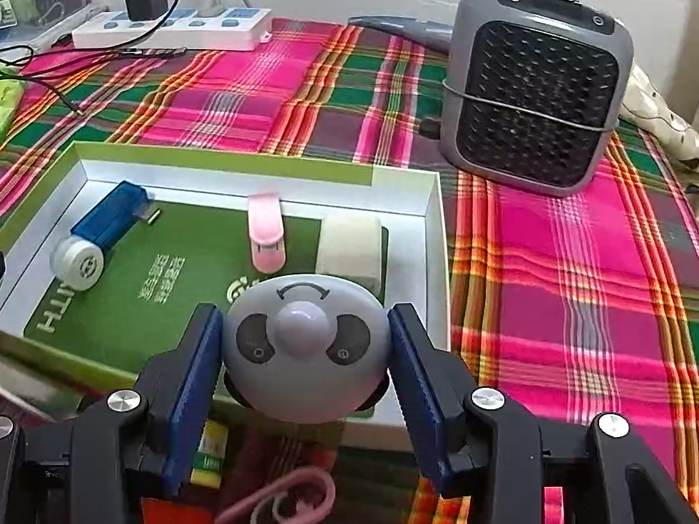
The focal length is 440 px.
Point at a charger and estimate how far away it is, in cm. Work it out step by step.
Pixel: (351, 252)
Endpoints: (318, 247), (382, 255)
Size in the image = √((382 - 318)² + (255 - 247)²) = 64 px
Physical size ≈ 3.3 cm
Distance = focal length × physical size / size in the image = 440 × 3.3 / 64 = 22.7 cm
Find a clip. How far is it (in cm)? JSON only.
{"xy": [266, 234], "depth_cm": 22.0}
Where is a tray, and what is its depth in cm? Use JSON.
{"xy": [436, 227], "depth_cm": 22.2}
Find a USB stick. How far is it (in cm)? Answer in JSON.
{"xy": [111, 216], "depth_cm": 24.5}
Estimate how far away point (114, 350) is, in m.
0.20
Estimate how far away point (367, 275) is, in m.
0.21
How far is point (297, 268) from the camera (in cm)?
23.4
